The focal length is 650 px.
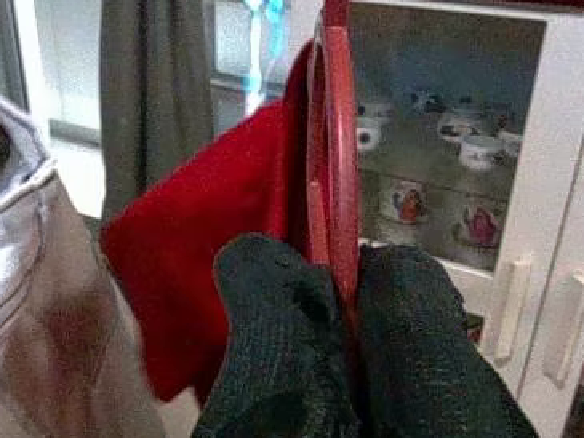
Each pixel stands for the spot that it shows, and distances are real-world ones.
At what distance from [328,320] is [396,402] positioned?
0.013m

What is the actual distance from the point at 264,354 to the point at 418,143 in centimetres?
85.5

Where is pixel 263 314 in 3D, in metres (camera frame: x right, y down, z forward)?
(-0.004, 0.011, 0.076)

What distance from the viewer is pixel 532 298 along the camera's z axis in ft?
2.504

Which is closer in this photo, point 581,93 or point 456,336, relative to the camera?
point 456,336

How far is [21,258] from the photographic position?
0.649ft

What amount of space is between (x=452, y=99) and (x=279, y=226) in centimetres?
72.3

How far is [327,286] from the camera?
0.081 m

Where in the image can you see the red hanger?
(336, 155)

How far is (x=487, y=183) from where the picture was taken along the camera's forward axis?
83.8cm

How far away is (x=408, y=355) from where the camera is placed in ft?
0.232

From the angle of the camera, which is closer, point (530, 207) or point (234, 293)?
point (234, 293)

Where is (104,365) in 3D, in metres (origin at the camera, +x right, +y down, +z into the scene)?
(-0.084, 0.065, 0.288)

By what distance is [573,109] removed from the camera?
711 mm

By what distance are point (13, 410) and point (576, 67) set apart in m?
0.666

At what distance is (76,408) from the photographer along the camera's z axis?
0.880ft

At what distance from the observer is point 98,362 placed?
11.19 inches

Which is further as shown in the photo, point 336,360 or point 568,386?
point 568,386
